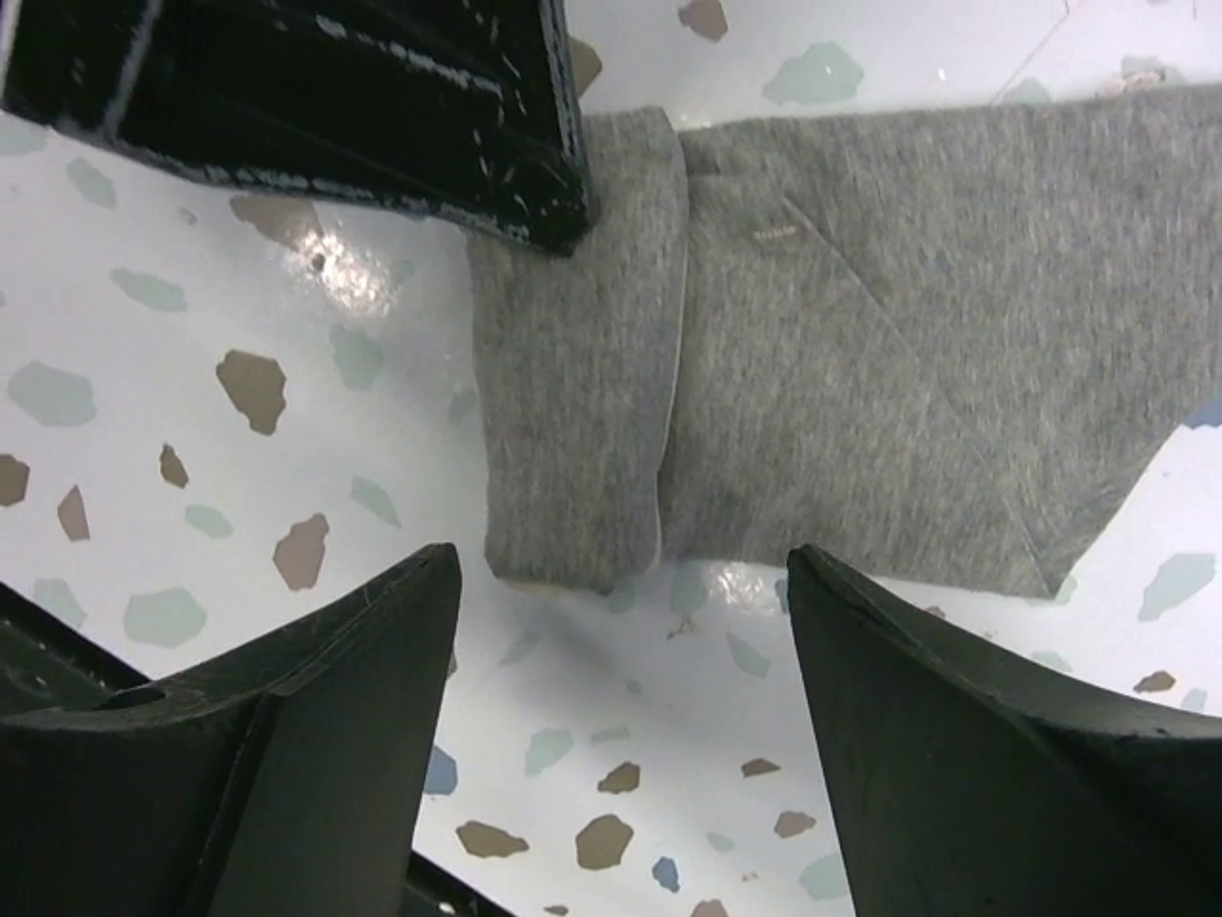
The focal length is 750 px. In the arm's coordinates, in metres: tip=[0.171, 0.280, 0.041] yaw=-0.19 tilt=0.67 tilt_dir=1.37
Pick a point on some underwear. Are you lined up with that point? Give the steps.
Underwear: pixel (881, 362)
Going straight down, the gripper lands at: (619, 537)
Offset right in the image ≈ 0.058 m
Offset up in the image ≈ 0.037 m
Image right, in the arm's axes = (cos(yaw), sin(yaw)) = (cos(-0.19), sin(-0.19)) = (0.982, -0.189)
Image up, in the arm's axes = (-sin(yaw), cos(yaw)) = (0.189, 0.982)
Move = offset right × image right + offset up × image up = 0.058 × (0.982, -0.189) + 0.037 × (0.189, 0.982) = (0.064, 0.025) m
Target = tip + move = (0.171, 0.280) + (0.064, 0.025) = (0.235, 0.305) m
Distance to move = √(0.064² + 0.025²) = 0.069 m
Lined up (within 0.02 m)? 0.069 ≥ 0.02, so no
